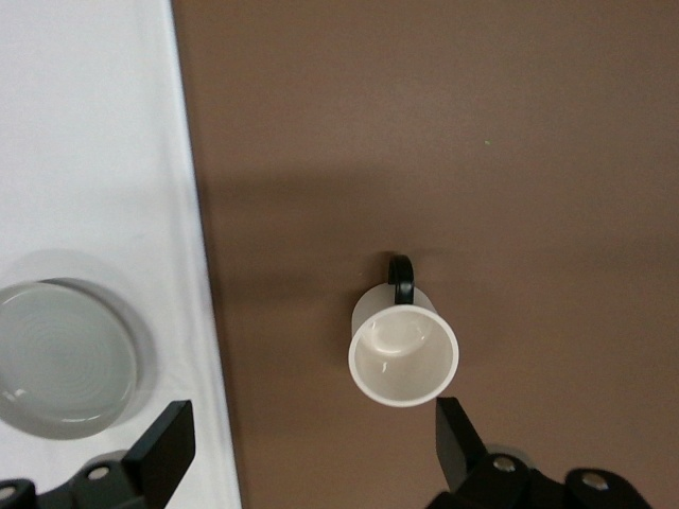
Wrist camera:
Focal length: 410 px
best vertical move in the frame to get closer to the handle: up
In the image, the sideways direction away from the handle for the gripper is left.
On the horizontal axis of the image, the cup is positioned relative to the gripper on the right.
